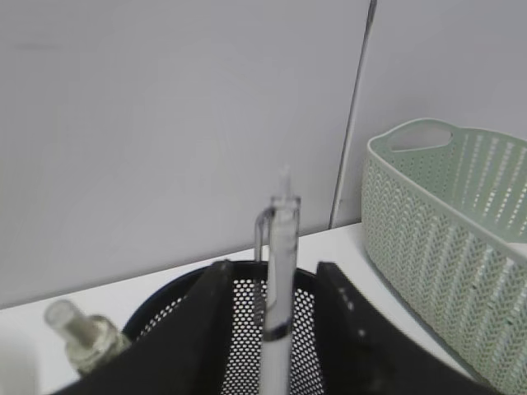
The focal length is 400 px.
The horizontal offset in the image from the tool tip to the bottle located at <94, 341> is 45 millimetres to the left.
